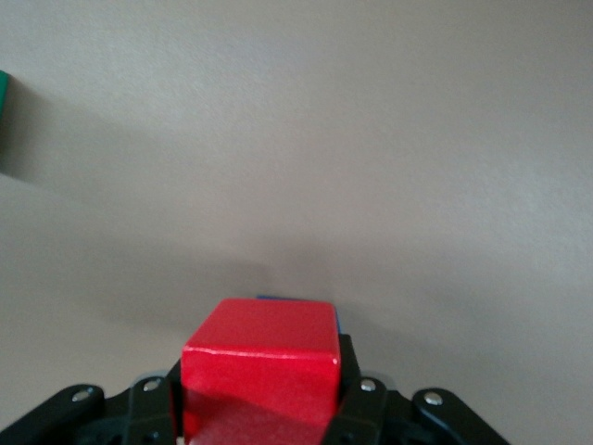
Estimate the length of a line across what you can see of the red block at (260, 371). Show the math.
Actual size ~ 5.2 cm
Edges: (182, 371), (339, 371)
Apparent size = 339 - 182 = 157 px
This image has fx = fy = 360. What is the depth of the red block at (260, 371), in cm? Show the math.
Depth = focal length * actual size / apparent size = 360 * 5.2 / 157 = 11.9 cm
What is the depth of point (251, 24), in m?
0.201
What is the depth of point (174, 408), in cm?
11.7
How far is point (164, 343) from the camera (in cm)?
22.7
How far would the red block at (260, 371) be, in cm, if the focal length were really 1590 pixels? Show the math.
Depth = focal length * actual size / apparent size = 1590 * 5.2 / 157 = 52.7 cm
